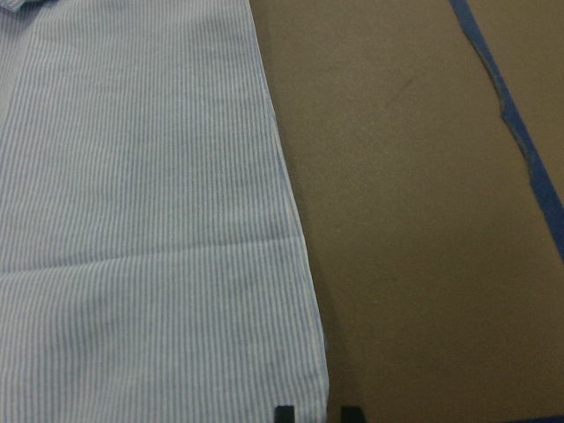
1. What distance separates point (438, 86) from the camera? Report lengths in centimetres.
22.5cm.
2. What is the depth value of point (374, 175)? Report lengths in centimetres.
20.5cm.
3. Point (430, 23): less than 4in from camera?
No.
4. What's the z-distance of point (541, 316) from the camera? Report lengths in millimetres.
168mm.
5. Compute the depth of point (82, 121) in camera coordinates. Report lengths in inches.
9.4in.
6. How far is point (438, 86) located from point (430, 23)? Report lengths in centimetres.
5.0cm.
